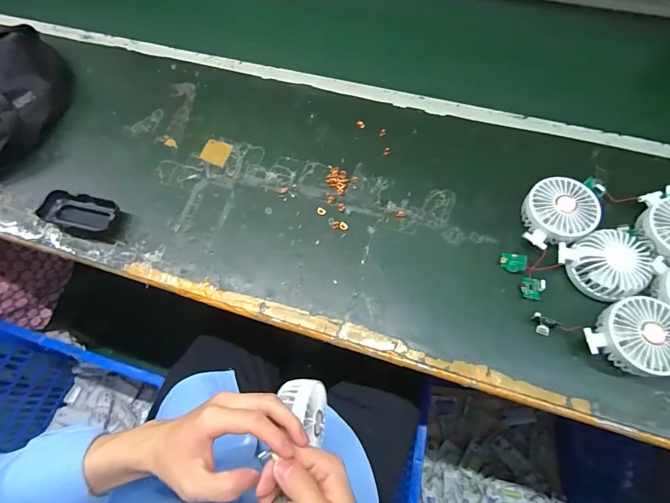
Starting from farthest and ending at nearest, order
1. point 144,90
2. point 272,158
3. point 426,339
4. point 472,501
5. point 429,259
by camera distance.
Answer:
point 472,501, point 144,90, point 272,158, point 429,259, point 426,339

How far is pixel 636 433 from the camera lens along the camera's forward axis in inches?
16.18

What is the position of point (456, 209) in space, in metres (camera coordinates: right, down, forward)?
(0.176, -0.061, 0.537)

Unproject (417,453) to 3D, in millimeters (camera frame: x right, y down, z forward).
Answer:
(148, 362, 666)

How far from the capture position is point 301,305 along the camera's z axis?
0.491 m

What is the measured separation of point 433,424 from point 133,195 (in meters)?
0.917

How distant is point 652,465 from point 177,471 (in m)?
0.856

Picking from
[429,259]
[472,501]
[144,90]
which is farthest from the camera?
[472,501]

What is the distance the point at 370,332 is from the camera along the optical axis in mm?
471

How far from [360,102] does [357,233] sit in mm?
244

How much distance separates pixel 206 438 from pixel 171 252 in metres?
0.297

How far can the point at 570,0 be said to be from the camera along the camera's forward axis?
28.61 inches

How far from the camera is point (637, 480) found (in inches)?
27.84

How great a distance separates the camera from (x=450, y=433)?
0.998 metres

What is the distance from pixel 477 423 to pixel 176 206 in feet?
3.055

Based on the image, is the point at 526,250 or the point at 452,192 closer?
the point at 526,250

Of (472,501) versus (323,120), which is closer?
(323,120)

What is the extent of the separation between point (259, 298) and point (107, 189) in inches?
12.15

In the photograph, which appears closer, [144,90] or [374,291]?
[374,291]

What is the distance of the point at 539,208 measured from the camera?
0.492m

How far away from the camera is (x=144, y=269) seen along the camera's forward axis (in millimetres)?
521

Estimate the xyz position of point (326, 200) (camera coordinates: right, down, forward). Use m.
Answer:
(-0.013, -0.076, 0.554)

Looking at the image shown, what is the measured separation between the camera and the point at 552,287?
0.480 m
